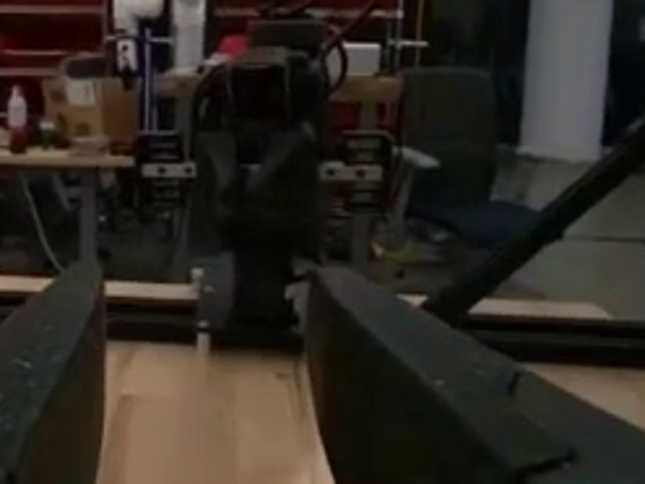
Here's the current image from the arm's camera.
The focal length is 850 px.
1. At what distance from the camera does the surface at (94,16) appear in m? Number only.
3.69
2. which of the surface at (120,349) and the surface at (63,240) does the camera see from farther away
surface at (63,240)
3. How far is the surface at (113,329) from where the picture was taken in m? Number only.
0.78
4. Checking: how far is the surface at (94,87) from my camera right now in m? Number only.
2.86
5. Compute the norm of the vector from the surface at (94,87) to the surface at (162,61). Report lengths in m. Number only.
0.40
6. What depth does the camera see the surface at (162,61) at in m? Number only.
2.59
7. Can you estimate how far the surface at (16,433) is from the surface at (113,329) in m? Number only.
0.74
